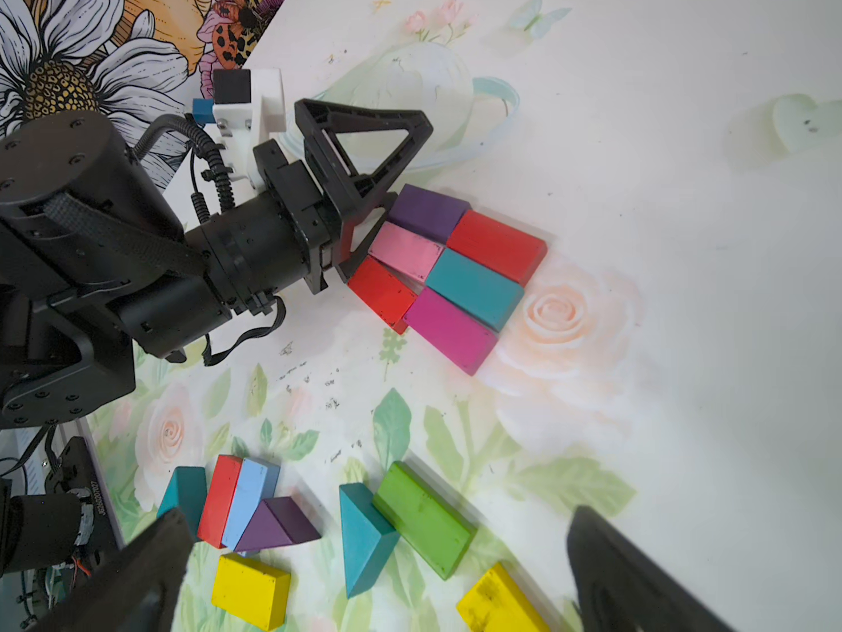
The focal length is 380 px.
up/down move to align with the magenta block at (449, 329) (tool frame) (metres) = 0.042 down
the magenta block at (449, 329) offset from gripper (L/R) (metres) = 0.047 right
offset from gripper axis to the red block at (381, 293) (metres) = 0.001 right; 0.037 down
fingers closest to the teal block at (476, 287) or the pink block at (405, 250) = teal block
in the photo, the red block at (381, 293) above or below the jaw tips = above
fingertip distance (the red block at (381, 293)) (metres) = 0.208
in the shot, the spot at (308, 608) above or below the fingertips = below
